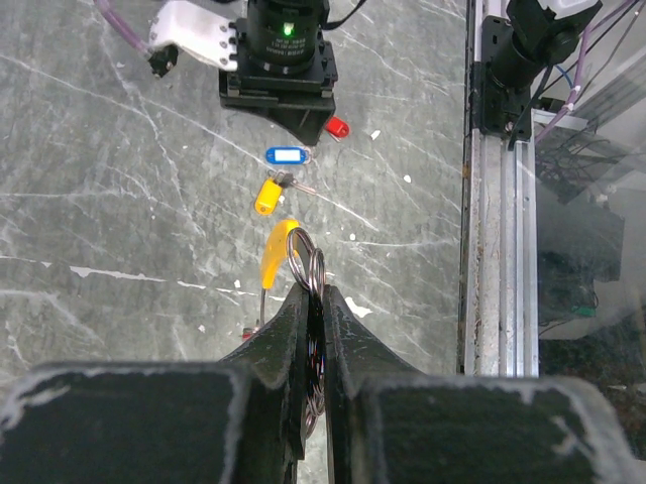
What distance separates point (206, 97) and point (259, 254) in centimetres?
21.5

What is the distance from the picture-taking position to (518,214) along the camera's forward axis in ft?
1.65

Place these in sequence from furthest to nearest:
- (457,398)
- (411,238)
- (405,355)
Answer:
(411,238) → (405,355) → (457,398)

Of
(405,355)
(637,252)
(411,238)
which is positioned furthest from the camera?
(637,252)

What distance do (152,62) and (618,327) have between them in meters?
0.58

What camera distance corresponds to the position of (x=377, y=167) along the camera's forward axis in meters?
0.50

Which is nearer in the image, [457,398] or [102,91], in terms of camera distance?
[457,398]

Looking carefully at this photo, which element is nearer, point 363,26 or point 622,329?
point 622,329

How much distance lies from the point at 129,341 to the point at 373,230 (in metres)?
0.29

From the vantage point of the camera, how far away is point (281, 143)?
1.604 feet

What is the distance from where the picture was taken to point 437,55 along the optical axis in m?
0.56

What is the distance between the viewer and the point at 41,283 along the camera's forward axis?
0.41 m

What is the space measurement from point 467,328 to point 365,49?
1.289ft

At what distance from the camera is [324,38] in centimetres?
54.1

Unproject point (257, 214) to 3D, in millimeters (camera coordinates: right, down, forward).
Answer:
(-75, -35, 460)

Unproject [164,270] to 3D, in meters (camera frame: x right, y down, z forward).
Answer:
(-0.172, 0.029, 0.429)

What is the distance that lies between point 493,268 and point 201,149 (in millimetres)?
381

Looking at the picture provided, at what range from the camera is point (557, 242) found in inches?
19.76

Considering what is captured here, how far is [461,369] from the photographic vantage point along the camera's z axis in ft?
1.45

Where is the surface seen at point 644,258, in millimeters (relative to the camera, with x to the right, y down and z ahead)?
(423, 18, 512)

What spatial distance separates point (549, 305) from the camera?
477 millimetres

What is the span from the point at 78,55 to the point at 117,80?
6.0cm
